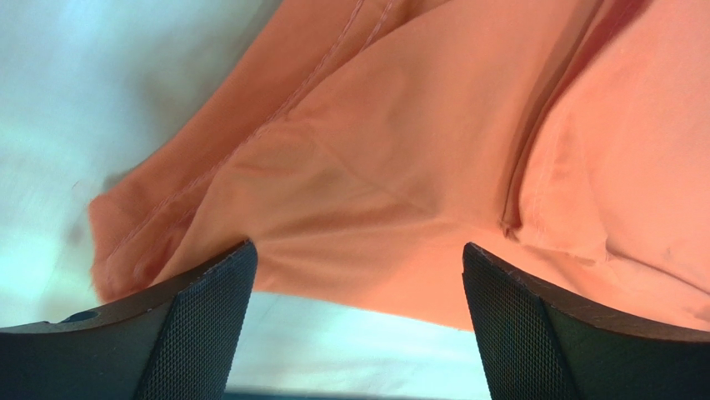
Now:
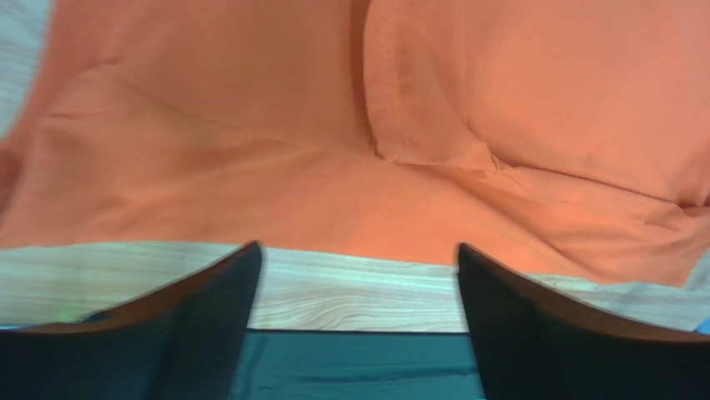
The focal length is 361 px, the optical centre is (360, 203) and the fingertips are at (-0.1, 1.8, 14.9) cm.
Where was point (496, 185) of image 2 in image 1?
[593, 271]
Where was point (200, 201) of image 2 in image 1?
[318, 256]
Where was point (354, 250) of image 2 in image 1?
[442, 319]
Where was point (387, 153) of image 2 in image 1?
[525, 237]
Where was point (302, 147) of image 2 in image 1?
[439, 217]
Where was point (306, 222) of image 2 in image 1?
[409, 288]
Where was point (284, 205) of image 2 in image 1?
[396, 269]
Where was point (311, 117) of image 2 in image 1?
[458, 190]
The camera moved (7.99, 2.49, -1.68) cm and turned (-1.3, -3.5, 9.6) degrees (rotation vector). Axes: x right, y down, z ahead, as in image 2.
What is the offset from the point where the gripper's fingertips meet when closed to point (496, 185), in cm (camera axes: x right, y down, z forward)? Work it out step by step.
Match in image 1: (593, 271)
Lens distortion: small
Without the rotation = (593, 271) rotated by (1.3, 3.5, -9.6) degrees = (633, 222)
Parallax in x = 633 - 496 = 137 px
Pixels from centre = 633 - 360 = 273 px
Depth = (focal length × move right - pixels from centre × move ahead) / parallax = (361 × 7.99 - 273 × (-1.68)) / 137 = (2884.39 - (-458.64)) / 137 = 3343.03 / 137 = 24.4 cm
Right of the camera = (x - centre x) × depth / focal length = (496 - 360) × 24.4 / 361 = 9.2 cm
Down from the camera = (y - centre y) × depth / focal length = (185 - 203) × 24.4 / 361 = -1.2 cm
From the fingertips = (right, down, depth) - fingertips = (9.2, -1.2, 24.4) - (-0.1, 1.8, 14.9) = (9.3, -3.0, 9.5) cm
Would closing now pinch that exact spot? no
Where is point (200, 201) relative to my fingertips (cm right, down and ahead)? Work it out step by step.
Match in image 1: (318, 256)
Lens distortion: small
Without the rotation = (318, 256) rotated by (1.3, 3.5, -9.6) degrees = (349, 252)
Parallax in x = 349 - 200 = 149 px
Pixels from centre = 349 - 360 = -11 px
Depth = (focal length × move right - pixels from centre × move ahead) / parallax = (361 × 7.99 - (-11) × (-1.68)) / 149 = (2884.39 - 18.48) / 149 = 2865.91 / 149 = 19.2 cm
Right of the camera = (x - centre x) × depth / focal length = (200 - 360) × 19.2 / 361 = -8.5 cm
Down from the camera = (y - centre y) × depth / focal length = (201 - 203) × 19.2 / 361 = -0.1 cm
From the fingertips = (right, down, depth) - fingertips = (-8.5, -0.1, 19.2) - (-0.1, 1.8, 14.9) = (-8.4, -1.9, 4.3) cm
Would closing now pinch that exact spot? no
